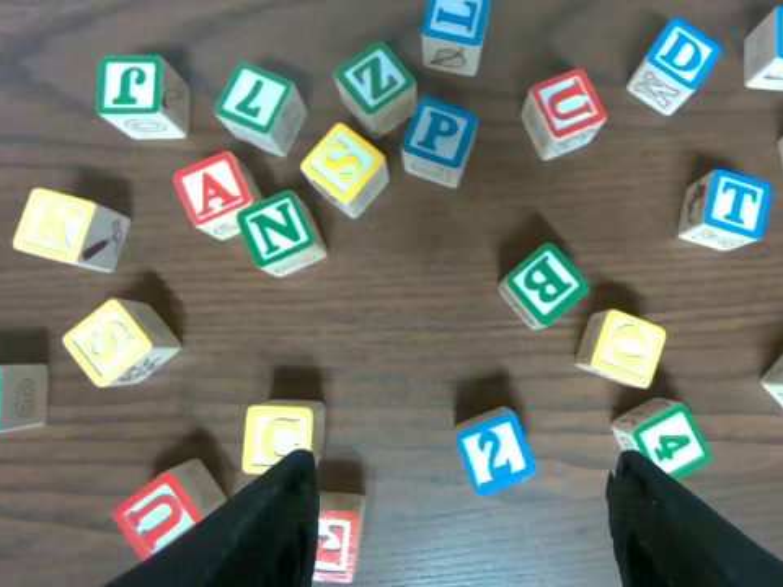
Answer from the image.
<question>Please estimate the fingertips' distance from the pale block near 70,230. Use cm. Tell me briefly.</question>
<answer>Around 23.9 centimetres to the pale block near 70,230.</answer>
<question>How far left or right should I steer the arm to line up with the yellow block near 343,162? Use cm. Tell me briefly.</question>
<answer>Roughly 5.5 centimetres to the left for the yellow block near 343,162.</answer>
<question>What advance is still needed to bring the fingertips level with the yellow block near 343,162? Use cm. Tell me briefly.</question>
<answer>Close to 18.3 centimetres.</answer>
